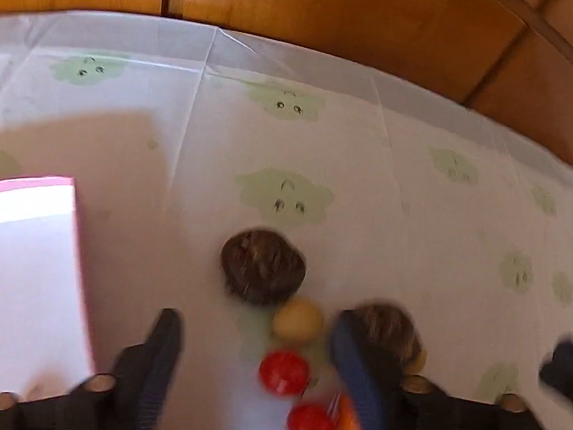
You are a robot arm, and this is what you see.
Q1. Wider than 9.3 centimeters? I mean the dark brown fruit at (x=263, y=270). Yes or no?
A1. No.

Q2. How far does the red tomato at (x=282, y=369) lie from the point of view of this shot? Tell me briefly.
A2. Depth: 15.8 centimeters.

